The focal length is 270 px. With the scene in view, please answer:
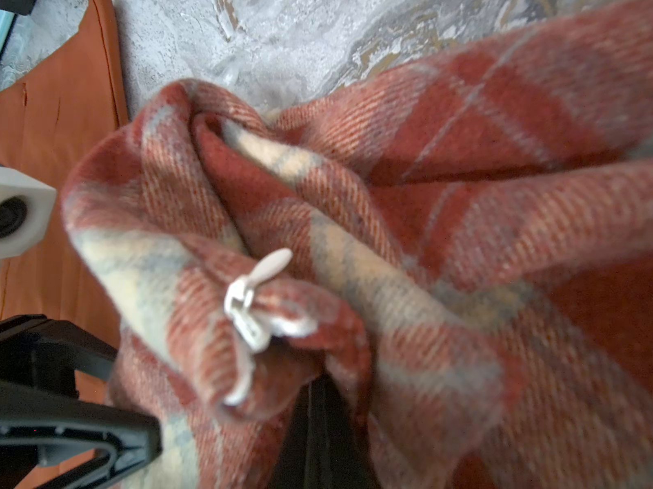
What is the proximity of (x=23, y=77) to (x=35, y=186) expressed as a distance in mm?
295

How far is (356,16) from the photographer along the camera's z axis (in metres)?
0.12

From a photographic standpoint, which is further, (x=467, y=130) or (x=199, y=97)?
(x=199, y=97)

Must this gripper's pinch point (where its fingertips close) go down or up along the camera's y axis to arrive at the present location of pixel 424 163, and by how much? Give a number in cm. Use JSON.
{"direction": "up", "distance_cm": 7.5}

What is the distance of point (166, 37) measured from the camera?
188 mm

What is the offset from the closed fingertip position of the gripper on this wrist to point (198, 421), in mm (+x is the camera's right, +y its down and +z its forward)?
(-45, 10, 3)

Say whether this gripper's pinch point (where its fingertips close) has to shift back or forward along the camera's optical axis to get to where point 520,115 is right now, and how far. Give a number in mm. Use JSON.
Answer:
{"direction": "back", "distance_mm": 18}

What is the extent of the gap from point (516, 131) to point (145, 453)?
0.547 feet

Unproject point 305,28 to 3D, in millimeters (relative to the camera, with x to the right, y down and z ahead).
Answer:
(-11, -102, 137)

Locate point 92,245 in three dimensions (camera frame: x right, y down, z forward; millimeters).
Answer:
(-68, 0, 79)

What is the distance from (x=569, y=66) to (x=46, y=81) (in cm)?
38.9

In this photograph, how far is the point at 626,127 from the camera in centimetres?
7.0

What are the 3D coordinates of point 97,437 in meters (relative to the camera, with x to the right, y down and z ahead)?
(-0.091, 0.071, 0.108)

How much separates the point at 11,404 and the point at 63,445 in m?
0.03

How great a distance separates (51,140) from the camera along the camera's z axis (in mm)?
239

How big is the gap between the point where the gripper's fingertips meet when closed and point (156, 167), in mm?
96

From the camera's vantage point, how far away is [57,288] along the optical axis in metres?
0.22

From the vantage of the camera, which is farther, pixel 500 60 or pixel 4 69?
pixel 4 69

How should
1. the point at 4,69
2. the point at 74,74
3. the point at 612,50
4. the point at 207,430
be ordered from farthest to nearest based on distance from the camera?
the point at 4,69, the point at 74,74, the point at 207,430, the point at 612,50

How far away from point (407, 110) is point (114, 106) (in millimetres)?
213

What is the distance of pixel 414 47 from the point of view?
0.11m

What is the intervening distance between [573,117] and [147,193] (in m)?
0.13

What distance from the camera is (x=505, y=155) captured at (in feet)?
0.26

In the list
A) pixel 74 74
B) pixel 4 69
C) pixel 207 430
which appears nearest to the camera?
pixel 207 430

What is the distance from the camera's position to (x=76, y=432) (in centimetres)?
10.6

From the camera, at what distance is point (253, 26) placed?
15.3cm
